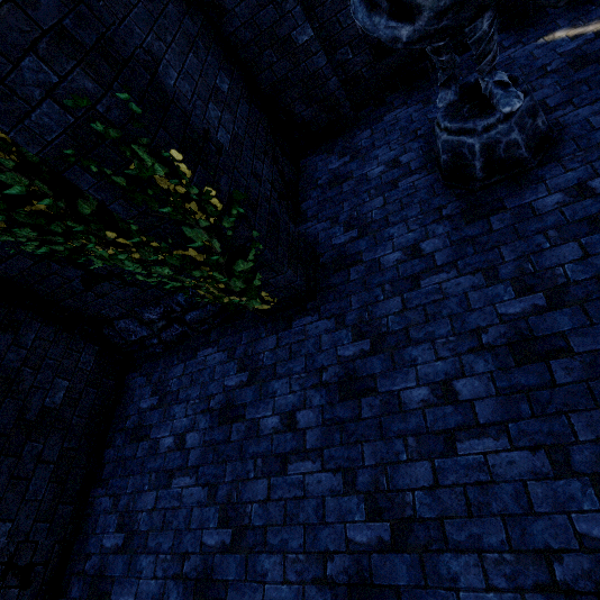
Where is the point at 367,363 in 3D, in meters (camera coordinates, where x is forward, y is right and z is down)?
(3.36, 0.64, 0.59)

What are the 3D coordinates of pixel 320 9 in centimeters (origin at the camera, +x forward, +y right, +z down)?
(449, 27, -371)

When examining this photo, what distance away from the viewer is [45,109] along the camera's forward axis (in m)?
2.35

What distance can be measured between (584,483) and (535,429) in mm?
374

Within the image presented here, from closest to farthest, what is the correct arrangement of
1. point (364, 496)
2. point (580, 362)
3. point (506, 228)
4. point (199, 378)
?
point (580, 362), point (364, 496), point (506, 228), point (199, 378)

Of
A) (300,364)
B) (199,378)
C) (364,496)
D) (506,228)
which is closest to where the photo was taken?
(364,496)

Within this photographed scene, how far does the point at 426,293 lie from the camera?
11.0 ft

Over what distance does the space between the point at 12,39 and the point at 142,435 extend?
4095 millimetres

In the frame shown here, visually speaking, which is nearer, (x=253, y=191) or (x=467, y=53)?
(x=253, y=191)

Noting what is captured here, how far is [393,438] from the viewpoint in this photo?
2902 mm

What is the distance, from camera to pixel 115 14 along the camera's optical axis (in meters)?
3.05

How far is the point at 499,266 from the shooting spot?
3091 millimetres

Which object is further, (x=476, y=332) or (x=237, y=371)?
(x=237, y=371)

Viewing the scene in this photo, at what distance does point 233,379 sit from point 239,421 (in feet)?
1.76

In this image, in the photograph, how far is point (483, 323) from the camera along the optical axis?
294cm

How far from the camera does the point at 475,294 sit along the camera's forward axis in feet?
10.1

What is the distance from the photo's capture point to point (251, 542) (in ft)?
10.4

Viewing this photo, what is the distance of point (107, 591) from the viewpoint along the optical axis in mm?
3764

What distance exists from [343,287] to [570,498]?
2561 millimetres

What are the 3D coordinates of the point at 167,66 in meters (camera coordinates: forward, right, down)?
(3.48, -1.27, -2.25)

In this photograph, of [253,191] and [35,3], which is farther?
[253,191]

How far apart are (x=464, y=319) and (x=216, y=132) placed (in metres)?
3.16

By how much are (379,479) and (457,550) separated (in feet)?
2.20
